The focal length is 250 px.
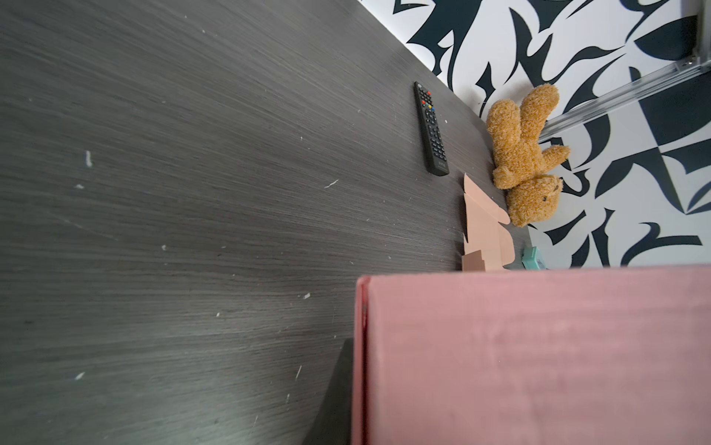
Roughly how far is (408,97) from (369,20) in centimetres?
13.9

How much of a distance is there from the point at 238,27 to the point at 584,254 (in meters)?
0.877

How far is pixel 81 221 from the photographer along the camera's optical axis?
151 millimetres

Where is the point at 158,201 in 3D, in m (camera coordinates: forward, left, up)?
(0.177, 0.148, 0.007)

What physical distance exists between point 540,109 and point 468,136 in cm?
18.1

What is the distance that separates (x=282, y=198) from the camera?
241 millimetres

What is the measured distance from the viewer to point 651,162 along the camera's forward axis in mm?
604

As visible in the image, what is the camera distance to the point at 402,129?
1.352ft

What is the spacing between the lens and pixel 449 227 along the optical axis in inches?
16.98

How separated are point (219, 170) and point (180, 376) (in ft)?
0.463

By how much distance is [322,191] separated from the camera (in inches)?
10.78

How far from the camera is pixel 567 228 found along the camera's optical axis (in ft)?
2.315

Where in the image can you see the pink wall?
(538,354)

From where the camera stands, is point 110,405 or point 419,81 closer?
point 110,405

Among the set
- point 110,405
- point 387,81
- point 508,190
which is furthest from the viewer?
point 508,190

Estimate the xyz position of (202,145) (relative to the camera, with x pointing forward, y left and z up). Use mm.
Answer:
(205, 134, 51)

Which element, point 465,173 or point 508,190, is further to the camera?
point 508,190

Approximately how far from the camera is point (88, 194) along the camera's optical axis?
0.509 ft
